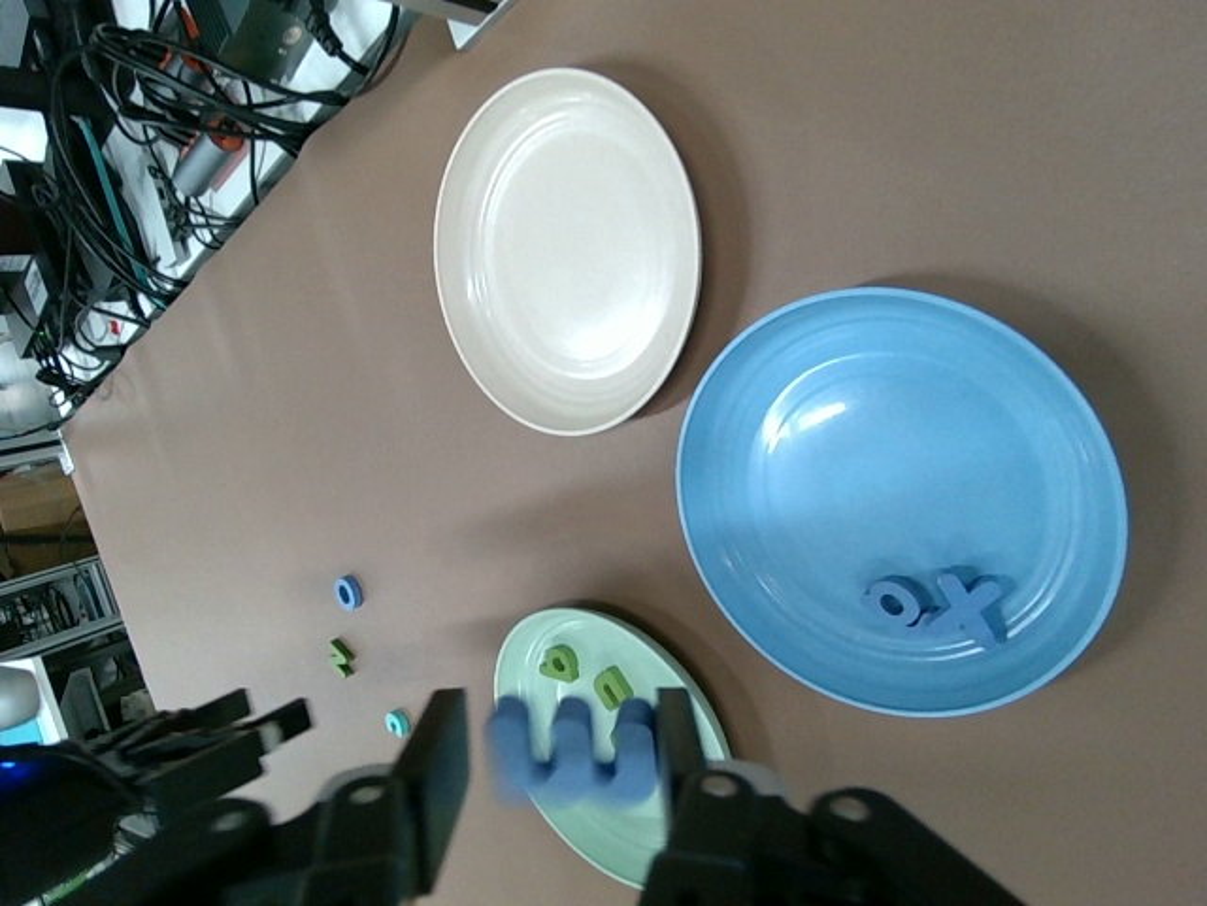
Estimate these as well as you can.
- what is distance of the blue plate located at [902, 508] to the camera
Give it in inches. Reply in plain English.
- The distance from the camera to the blue plate located at [902, 508] is 13.3 inches.
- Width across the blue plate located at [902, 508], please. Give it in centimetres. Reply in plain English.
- Measured across, the blue plate located at [902, 508] comes to 19.7 centimetres.
